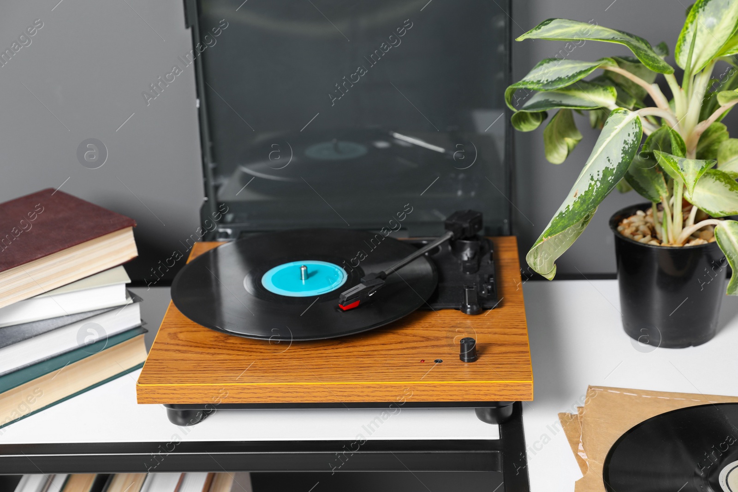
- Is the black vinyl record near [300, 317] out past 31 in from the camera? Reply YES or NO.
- YES
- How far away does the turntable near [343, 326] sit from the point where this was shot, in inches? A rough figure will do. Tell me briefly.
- Looks like 41 in.
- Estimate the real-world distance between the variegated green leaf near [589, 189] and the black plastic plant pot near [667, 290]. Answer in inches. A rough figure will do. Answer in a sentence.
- I get 9 in.
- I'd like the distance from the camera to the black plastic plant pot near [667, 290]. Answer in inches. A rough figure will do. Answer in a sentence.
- I'd say 44 in.
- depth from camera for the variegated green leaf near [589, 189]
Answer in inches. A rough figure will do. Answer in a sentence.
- The depth is 38 in.
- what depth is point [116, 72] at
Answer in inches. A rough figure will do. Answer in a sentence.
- I'd estimate 53 in.
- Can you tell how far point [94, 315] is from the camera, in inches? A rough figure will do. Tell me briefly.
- About 45 in.
